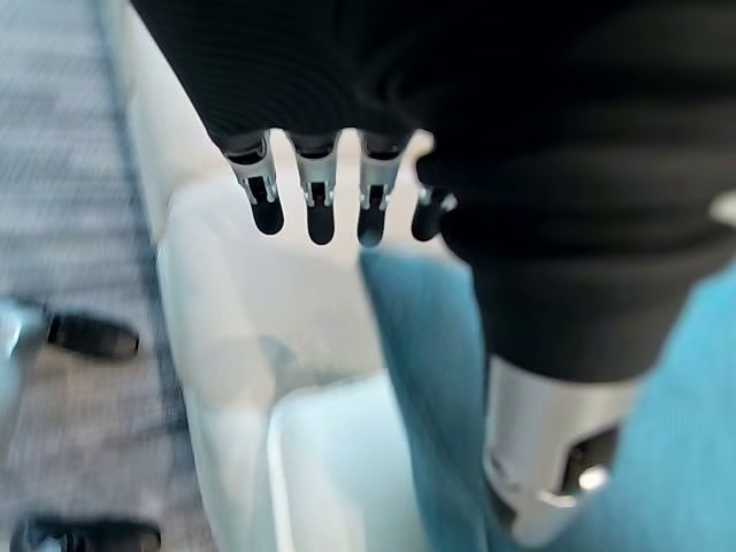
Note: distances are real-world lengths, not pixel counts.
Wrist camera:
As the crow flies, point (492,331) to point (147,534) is 0.681 m.
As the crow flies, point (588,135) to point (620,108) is 0.005 m.
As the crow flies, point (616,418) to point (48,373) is 0.697 m.
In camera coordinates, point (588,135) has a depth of 0.050 m.
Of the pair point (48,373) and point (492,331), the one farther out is point (48,373).
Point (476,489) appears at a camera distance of 0.157 m.
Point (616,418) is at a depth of 0.071 m.
